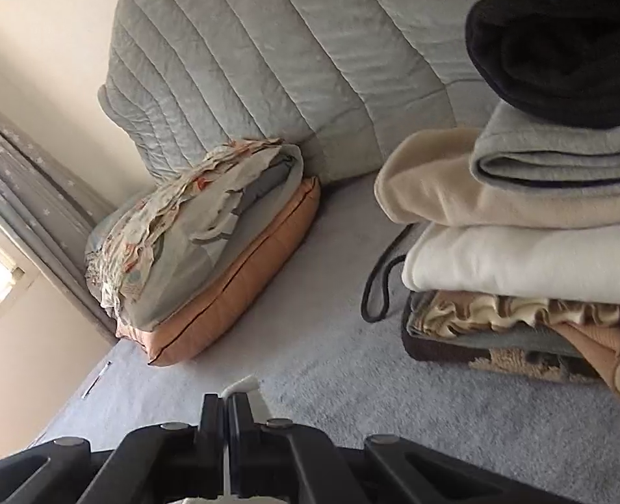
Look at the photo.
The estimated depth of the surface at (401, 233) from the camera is 0.544 meters.
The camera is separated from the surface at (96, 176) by 2.360 meters.
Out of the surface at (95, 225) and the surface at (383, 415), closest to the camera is the surface at (383, 415).
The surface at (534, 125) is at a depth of 0.203 meters.
